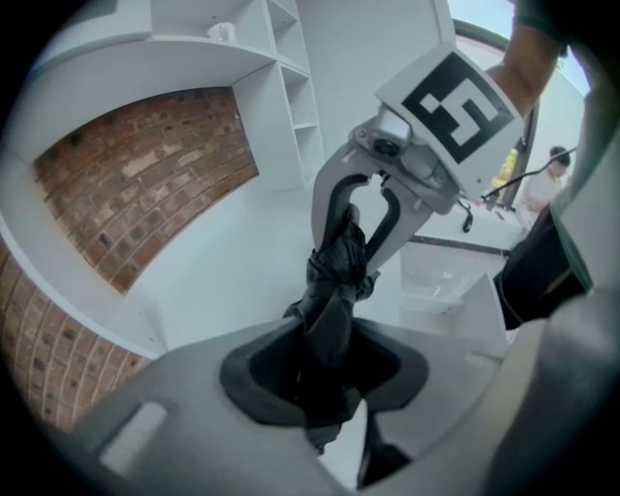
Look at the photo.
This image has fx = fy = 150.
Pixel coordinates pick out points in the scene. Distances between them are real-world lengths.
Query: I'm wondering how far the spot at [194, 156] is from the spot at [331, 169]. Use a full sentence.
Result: The actual distance between the spot at [331, 169] and the spot at [194, 156] is close to 0.585 meters.
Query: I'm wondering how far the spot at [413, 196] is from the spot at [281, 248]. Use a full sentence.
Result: The actual distance between the spot at [281, 248] and the spot at [413, 196] is close to 0.321 meters.
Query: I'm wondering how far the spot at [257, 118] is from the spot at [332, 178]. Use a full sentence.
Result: The actual distance between the spot at [332, 178] and the spot at [257, 118] is close to 0.581 meters.
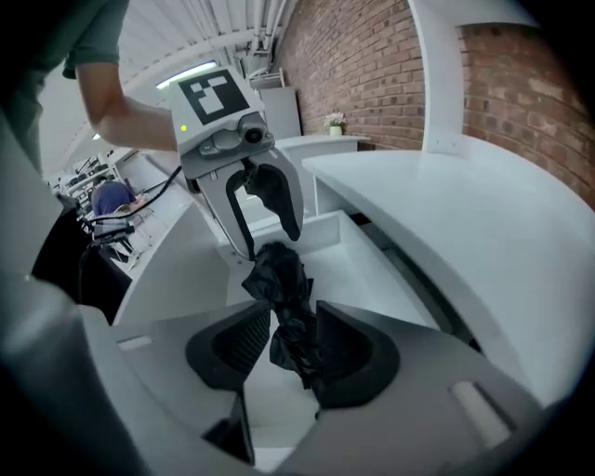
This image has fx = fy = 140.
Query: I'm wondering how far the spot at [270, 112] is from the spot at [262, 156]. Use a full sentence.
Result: The actual distance between the spot at [262, 156] and the spot at [270, 112] is close to 2.177 meters.
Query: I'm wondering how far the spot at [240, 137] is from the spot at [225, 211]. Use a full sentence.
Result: The actual distance between the spot at [225, 211] and the spot at [240, 137] is close to 0.077 meters.
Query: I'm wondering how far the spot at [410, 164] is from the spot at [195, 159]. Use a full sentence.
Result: The actual distance between the spot at [195, 159] and the spot at [410, 164] is close to 0.329 meters.
